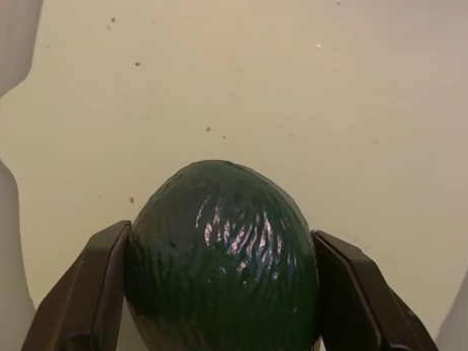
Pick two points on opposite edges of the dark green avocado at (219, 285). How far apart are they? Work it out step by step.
Physical size ≈ 5.3 cm
Opposite edges: (125, 285), (317, 285)
Size in the image = 317 − 125 = 192 px
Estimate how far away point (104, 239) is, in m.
0.111
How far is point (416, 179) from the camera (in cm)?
16.5
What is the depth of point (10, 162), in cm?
16.2
